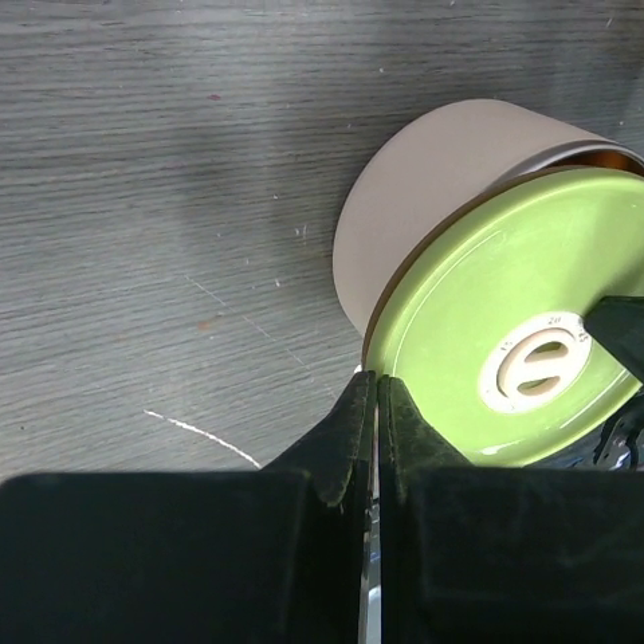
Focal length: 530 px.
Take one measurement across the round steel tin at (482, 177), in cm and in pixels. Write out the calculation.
Physical size ≈ 9.4 cm
Edges: (333, 256), (578, 128)
Apparent size = √((578 - 333)² + (256 - 128)²) = 276 px
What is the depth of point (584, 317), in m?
0.17
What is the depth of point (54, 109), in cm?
13.9
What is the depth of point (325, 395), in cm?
25.6
